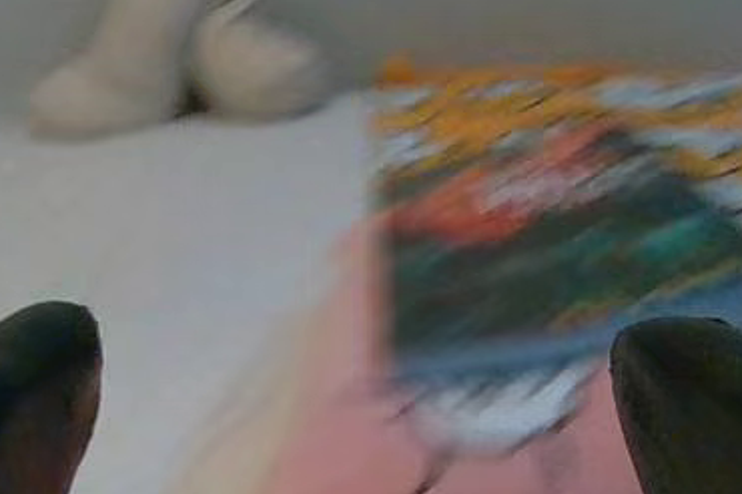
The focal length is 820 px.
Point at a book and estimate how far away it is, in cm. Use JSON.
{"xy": [534, 241], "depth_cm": 33.0}
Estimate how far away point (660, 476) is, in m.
0.09
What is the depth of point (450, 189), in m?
0.41
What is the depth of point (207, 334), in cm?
60.5
